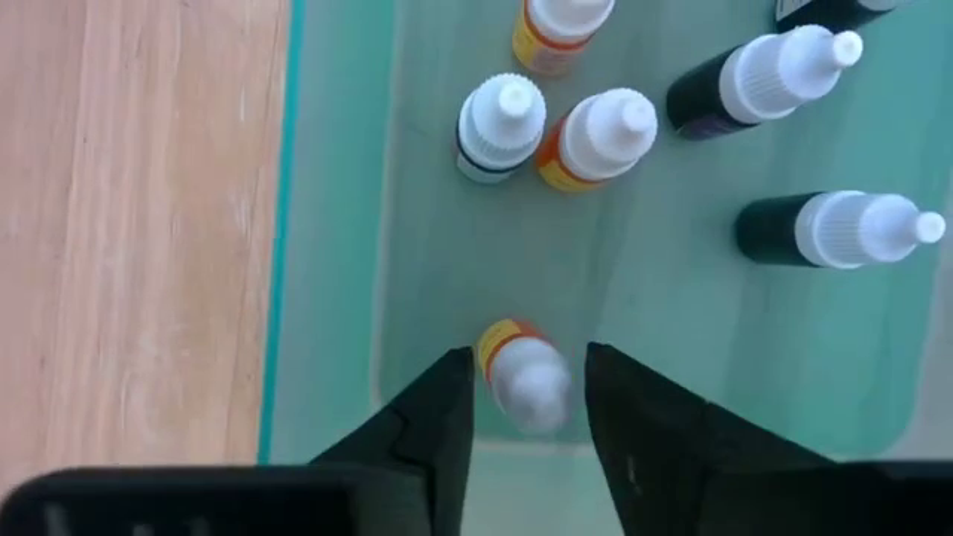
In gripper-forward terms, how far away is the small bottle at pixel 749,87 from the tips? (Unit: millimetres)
14 millimetres
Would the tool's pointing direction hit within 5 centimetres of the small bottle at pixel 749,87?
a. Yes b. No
b.
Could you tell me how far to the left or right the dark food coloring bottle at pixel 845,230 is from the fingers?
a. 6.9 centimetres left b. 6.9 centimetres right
b.
